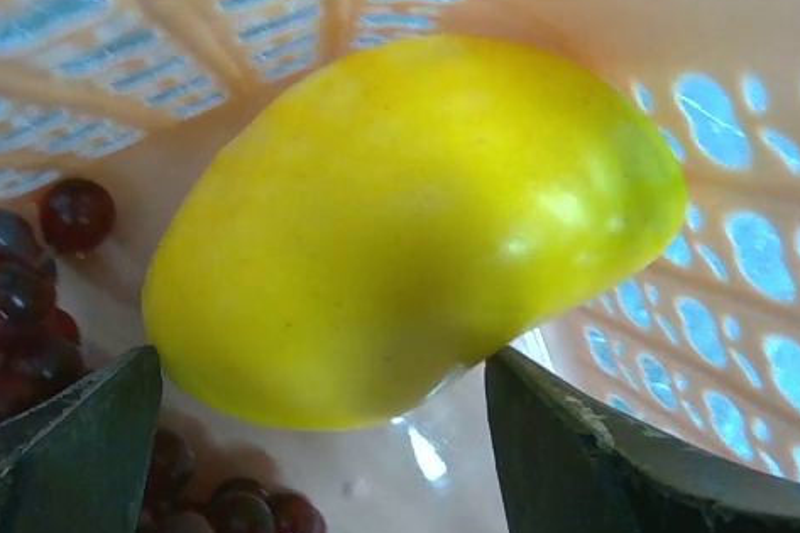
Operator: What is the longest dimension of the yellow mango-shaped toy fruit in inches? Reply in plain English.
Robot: About 3.8 in, I think.
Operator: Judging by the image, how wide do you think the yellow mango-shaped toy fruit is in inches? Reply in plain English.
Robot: I'd say 2.4 in.
